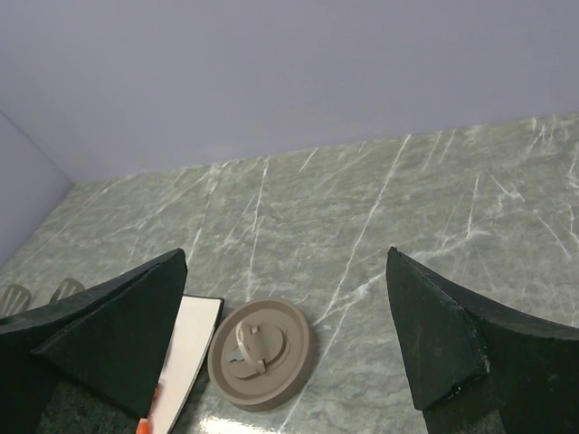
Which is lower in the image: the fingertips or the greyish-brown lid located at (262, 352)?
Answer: The greyish-brown lid located at (262, 352).
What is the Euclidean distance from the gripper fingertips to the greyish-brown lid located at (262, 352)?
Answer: Roughly 249 millimetres.
